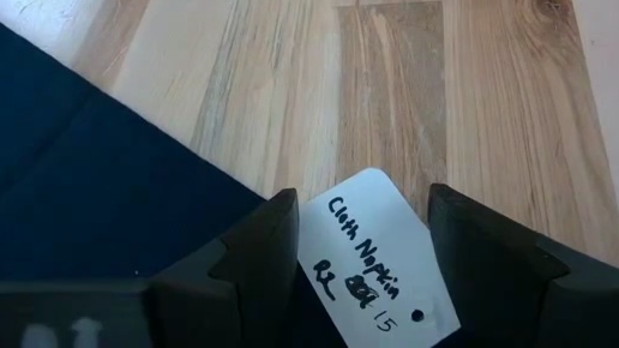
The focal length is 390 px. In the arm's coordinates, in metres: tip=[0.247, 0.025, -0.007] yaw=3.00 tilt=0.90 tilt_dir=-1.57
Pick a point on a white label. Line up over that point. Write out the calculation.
White label: pixel (371, 258)
Going straight down, the gripper lands at: (362, 207)
Offset right in the image ≈ 0.001 m
Offset up in the image ≈ -0.015 m
Image right, in the arm's axes = (cos(yaw), sin(yaw)) = (cos(3.00), sin(3.00)) = (-0.990, 0.141)
Image up, in the arm's axes = (-sin(yaw), cos(yaw)) = (-0.141, -0.990)
Move = offset right × image right + offset up × image up = 0.001 × (-0.990, 0.141) + (-0.015) × (-0.141, -0.990) = (0.001, 0.015) m
New position = tip + move = (0.247, 0.025) + (0.001, 0.015) = (0.248, 0.040) m
Distance to move = √(0.001² + 0.015²) = 0.015 m
Lined up already (within 0.02 m)? 0.015 < 0.02, so yes
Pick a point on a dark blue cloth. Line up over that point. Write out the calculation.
Dark blue cloth: pixel (46, 168)
Going straight down, the gripper lands at: (362, 207)
Offset right in the image ≈ -0.120 m
Offset up in the image ≈ 0.025 m
Image right, in the arm's axes = (cos(yaw), sin(yaw)) = (cos(3.00), sin(3.00)) = (-0.990, 0.141)
Image up, in the arm's axes = (-sin(yaw), cos(yaw)) = (-0.141, -0.990)
Move = offset right × image right + offset up × image up = -0.120 × (-0.990, 0.141) + 0.025 × (-0.141, -0.990) = (0.115, -0.042) m
New position = tip + move = (0.247, 0.025) + (0.115, -0.042) = (0.362, -0.017) m
Distance to move = √(0.115² + (-0.042)²) = 0.122 m
Lined up already (within 0.02 m)? 0.122 ≥ 0.02, so no
